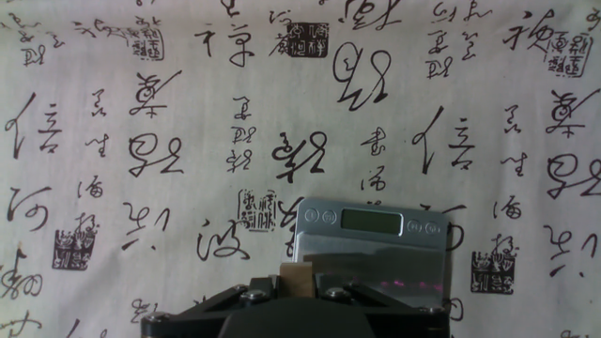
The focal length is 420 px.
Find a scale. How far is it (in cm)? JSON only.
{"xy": [377, 244], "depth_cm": 29.1}
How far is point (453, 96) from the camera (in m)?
0.31
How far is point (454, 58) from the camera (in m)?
0.31
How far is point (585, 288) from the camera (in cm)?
29.4
